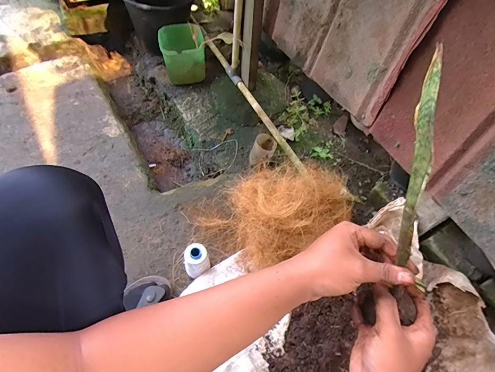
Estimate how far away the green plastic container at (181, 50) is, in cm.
109.7
